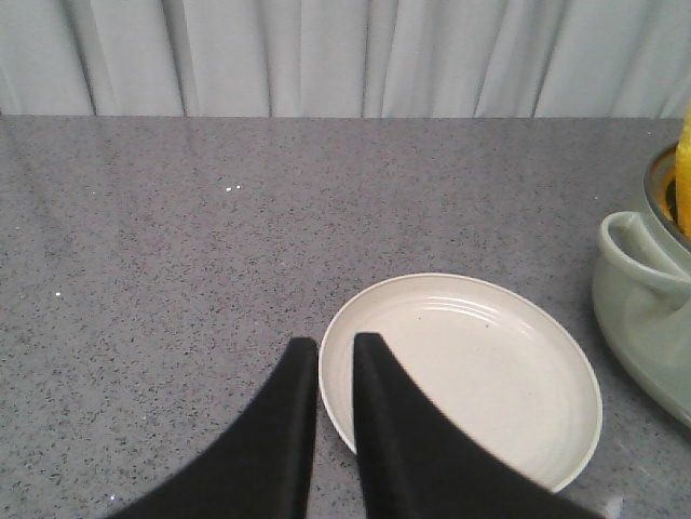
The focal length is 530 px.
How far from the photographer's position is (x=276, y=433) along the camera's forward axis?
7.9 centimetres

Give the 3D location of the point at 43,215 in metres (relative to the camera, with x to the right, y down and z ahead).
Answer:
(-0.306, -0.021, 0.568)

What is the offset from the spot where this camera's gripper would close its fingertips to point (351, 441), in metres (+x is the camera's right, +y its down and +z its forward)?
(0.011, 0.102, 0.224)

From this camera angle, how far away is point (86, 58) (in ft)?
2.334

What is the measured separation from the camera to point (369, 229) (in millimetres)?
554

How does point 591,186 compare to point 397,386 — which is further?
point 591,186

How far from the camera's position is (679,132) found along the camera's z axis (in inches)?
28.74

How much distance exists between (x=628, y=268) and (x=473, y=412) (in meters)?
0.143

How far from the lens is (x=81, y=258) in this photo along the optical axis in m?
0.515

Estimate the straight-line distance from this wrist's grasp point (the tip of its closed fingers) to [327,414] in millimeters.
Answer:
281

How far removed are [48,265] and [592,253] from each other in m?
0.524

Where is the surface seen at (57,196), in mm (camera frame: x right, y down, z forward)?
(-305, -44, 595)

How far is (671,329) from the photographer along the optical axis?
34.6cm

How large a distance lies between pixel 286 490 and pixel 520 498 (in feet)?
0.088

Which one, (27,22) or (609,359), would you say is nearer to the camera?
(609,359)

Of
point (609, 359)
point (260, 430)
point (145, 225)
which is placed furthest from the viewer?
point (145, 225)

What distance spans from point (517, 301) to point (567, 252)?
4.87 inches

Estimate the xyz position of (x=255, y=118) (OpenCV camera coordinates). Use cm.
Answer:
(-10.9, -16.4, 74.6)

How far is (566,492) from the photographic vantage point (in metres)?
0.345

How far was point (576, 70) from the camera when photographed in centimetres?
71.4

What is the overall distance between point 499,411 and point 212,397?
0.209 meters

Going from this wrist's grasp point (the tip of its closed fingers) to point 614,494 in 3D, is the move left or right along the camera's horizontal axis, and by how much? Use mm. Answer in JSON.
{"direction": "right", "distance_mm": 180}

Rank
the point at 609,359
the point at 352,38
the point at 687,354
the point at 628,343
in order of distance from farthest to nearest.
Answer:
the point at 352,38
the point at 609,359
the point at 628,343
the point at 687,354

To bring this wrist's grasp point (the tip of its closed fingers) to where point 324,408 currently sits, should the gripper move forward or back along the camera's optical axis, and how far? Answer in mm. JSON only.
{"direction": "forward", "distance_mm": 267}

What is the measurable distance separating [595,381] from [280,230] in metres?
0.315

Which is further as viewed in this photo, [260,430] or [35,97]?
[35,97]

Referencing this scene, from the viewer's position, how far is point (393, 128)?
2.389 feet
